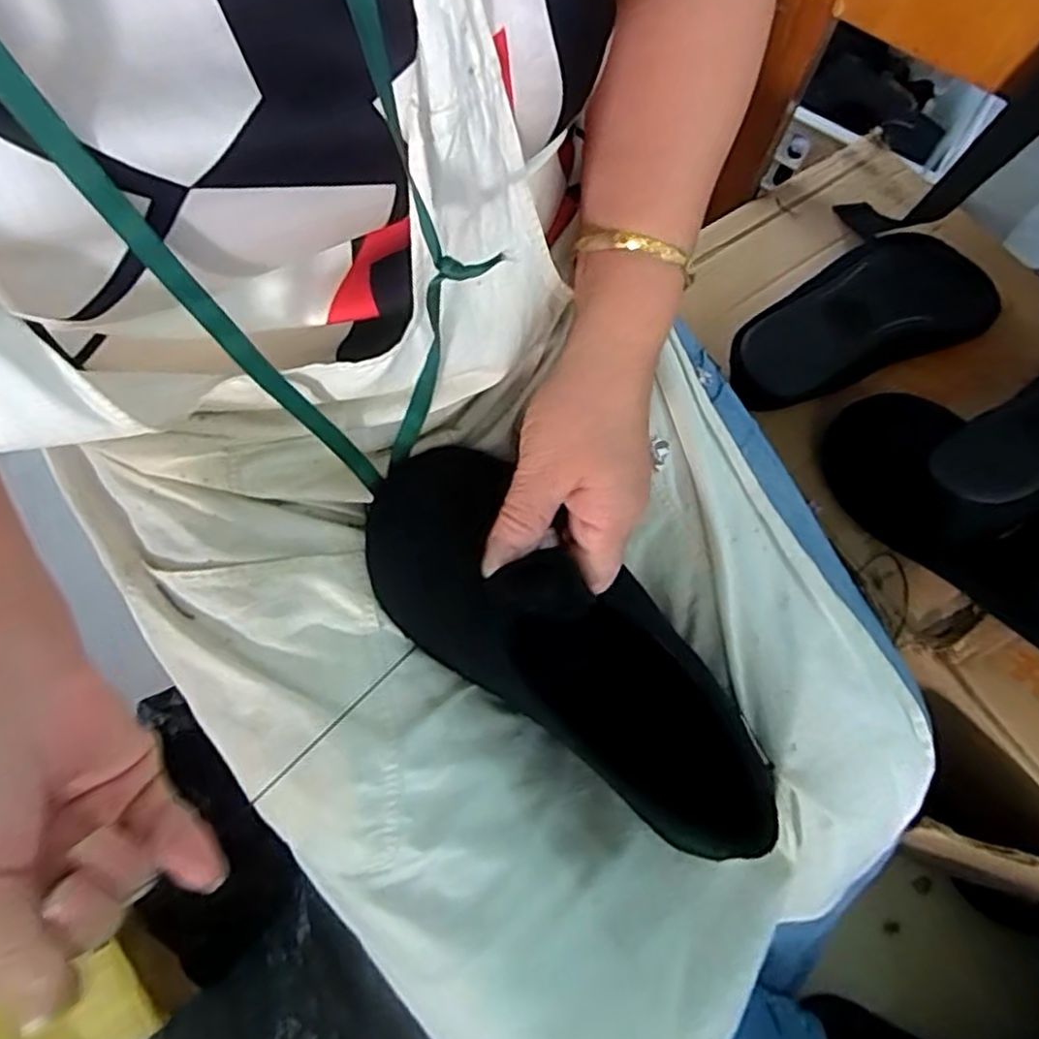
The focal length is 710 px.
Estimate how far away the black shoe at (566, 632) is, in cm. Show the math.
Edges: (379, 483), (776, 837)
True span across the line of sight ≈ 25.7 cm
Apparent span = √((776 - 379)² + (837 - 483)²) = 532 px
Distance = focal length × true span / apparent span = 710 × 25.7 / 532 = 34.3 cm
